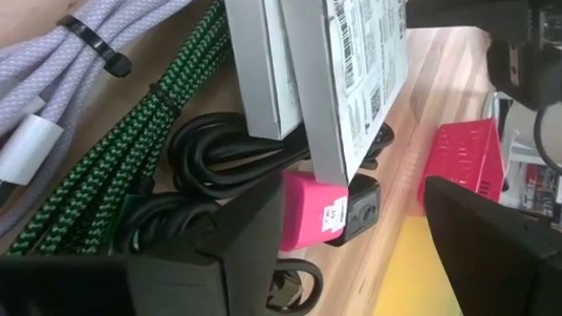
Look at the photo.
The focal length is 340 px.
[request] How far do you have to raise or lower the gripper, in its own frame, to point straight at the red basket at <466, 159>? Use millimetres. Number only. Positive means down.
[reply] 92
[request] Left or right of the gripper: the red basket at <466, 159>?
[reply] right
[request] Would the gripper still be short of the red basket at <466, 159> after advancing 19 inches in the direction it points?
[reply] No.
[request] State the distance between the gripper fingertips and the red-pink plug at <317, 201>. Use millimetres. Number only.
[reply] 48
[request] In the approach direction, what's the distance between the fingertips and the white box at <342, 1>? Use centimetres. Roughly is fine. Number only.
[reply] 3
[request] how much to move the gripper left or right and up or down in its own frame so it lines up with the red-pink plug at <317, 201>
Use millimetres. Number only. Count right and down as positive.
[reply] -14, 28
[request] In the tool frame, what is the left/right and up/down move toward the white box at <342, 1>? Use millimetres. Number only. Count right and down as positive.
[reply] -4, -56
